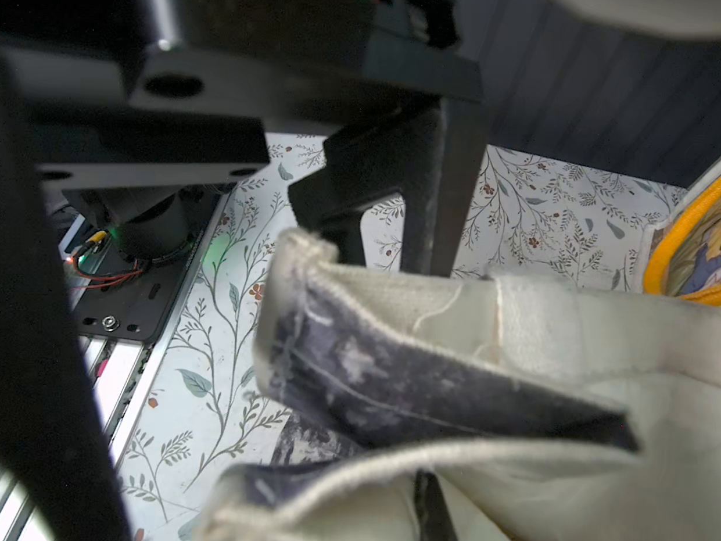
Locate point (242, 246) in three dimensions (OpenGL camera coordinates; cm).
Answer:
(-11.9, 2.3, -42.9)

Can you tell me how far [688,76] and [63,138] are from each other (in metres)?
0.689

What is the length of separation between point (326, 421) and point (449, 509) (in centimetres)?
3.1

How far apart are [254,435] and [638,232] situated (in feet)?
1.726

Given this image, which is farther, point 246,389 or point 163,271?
point 163,271

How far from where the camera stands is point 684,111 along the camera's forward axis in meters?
0.517

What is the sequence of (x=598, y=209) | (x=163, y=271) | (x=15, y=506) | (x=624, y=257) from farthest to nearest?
(x=598, y=209), (x=624, y=257), (x=163, y=271), (x=15, y=506)

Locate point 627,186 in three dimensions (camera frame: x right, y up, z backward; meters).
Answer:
(0.401, 0.118, -0.535)

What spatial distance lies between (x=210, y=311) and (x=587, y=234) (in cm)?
45.7

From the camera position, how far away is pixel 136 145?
81 millimetres

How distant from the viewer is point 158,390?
0.351 meters

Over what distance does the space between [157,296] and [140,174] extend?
329 mm

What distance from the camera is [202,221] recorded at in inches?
16.93

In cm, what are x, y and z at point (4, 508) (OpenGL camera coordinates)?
(-24.2, -15.4, -30.8)

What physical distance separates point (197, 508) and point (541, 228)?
0.450 m

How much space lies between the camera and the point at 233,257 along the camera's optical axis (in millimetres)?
420

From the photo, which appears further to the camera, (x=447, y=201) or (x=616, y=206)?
(x=616, y=206)

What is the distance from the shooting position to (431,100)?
8.0 cm

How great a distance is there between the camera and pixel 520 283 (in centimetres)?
8.4

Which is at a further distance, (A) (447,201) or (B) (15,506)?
(B) (15,506)

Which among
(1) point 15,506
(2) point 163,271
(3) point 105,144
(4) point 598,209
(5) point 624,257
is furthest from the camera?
(4) point 598,209

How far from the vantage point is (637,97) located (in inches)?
20.42

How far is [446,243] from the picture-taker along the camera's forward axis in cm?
9.1
